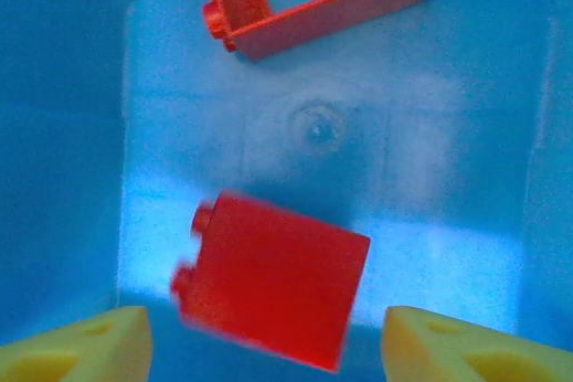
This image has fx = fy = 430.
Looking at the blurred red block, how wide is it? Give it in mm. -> 40 mm
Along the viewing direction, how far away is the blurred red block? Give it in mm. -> 107 mm
